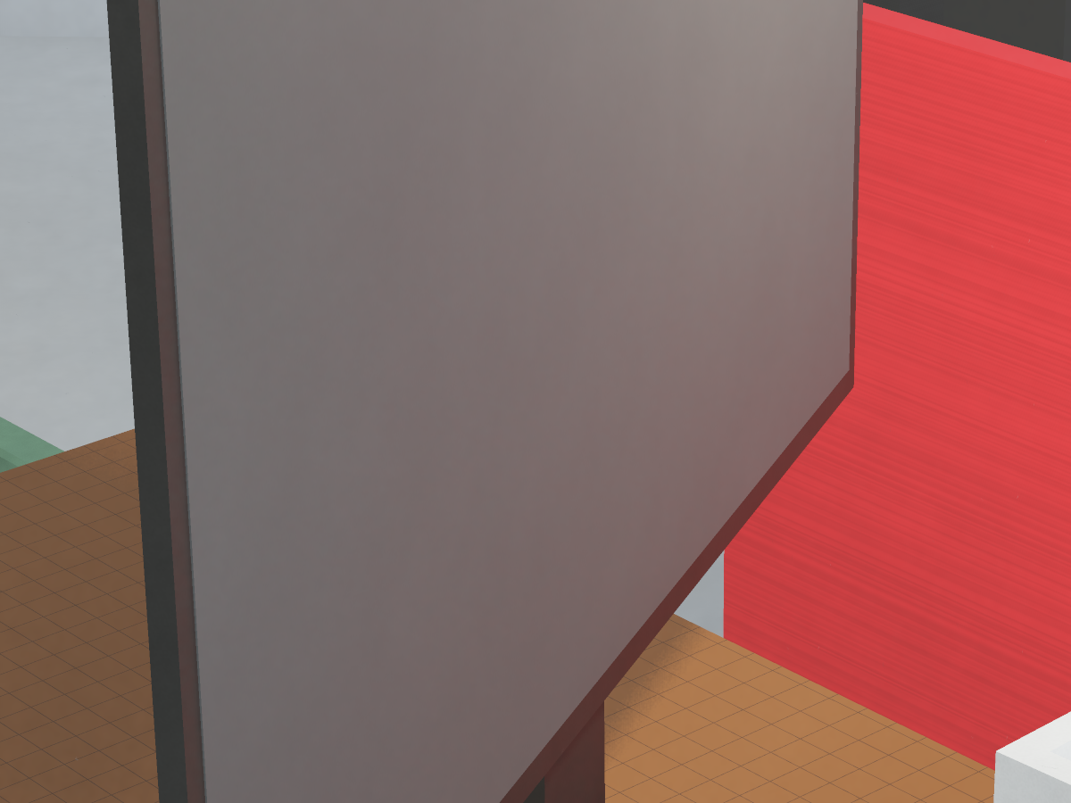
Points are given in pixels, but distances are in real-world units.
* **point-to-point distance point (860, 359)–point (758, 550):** 0.16 metres.
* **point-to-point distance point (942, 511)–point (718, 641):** 0.42 metres.
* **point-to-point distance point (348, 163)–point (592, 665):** 0.29 metres.
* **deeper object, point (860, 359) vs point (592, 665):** Point (860, 359).
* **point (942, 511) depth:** 1.83 metres.
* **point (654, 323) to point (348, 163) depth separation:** 0.25 metres.
